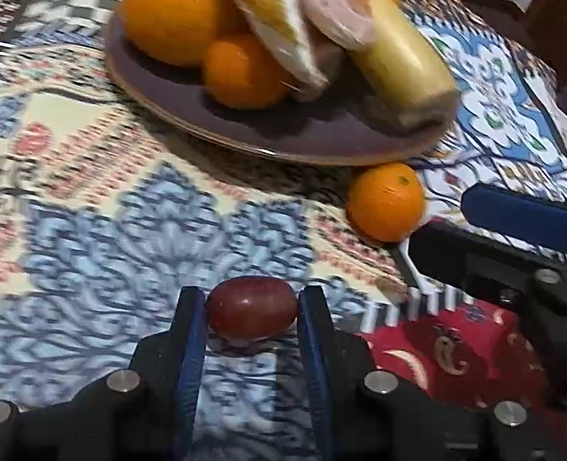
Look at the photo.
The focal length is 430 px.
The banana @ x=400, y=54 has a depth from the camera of 0.173 meters.
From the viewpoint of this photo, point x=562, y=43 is 1.649 meters away.
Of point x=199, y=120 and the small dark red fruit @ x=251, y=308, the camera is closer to the small dark red fruit @ x=251, y=308.
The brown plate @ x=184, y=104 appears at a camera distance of 0.176 meters.
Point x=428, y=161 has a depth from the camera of 0.212 meters.
